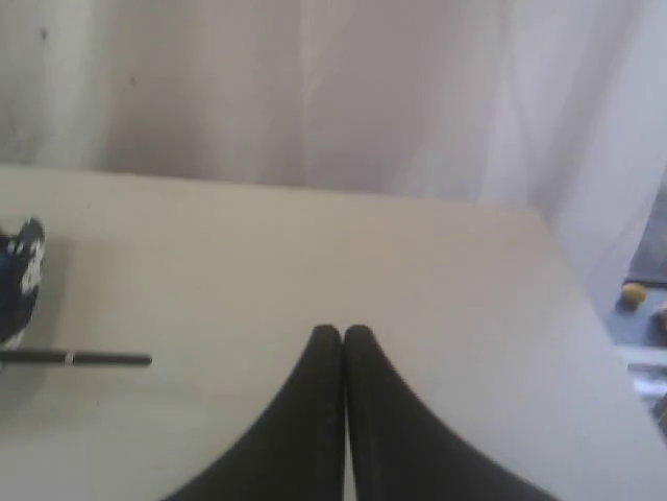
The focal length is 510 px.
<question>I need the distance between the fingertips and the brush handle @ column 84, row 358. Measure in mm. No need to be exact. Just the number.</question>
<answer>341</answer>
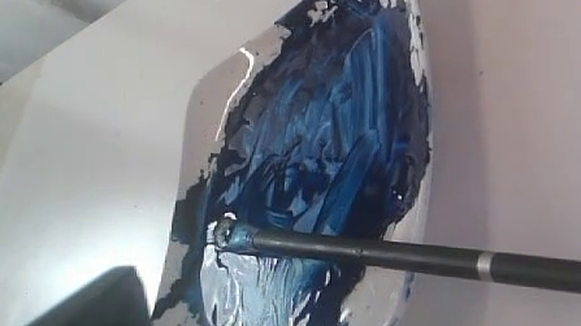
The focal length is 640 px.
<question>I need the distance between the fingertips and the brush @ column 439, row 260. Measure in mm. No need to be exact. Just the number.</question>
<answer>99</answer>
